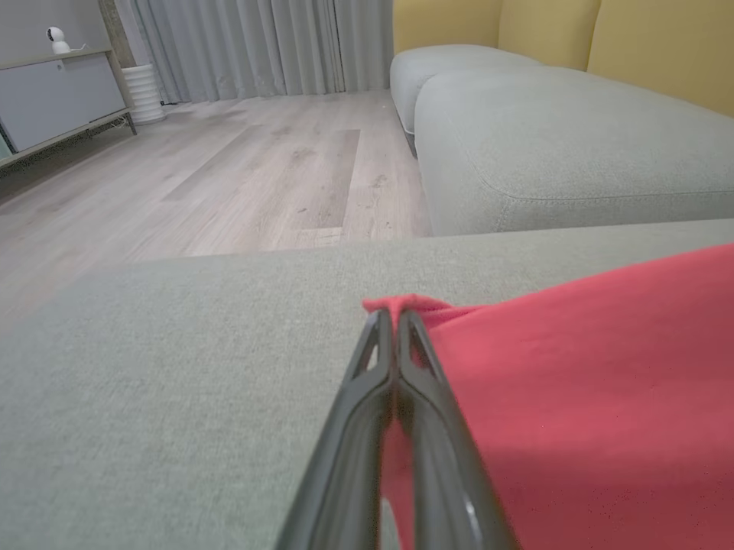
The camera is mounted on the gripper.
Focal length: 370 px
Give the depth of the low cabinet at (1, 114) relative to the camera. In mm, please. It's roughly 1592 mm from the lens.
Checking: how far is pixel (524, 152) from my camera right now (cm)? It's 53.5 cm away.
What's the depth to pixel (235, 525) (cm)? 13.6 cm, roughly.
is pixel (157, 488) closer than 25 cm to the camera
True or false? True.
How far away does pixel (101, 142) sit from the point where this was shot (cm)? About 239.6 cm.
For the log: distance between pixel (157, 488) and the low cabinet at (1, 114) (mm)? Close to 2161 mm.
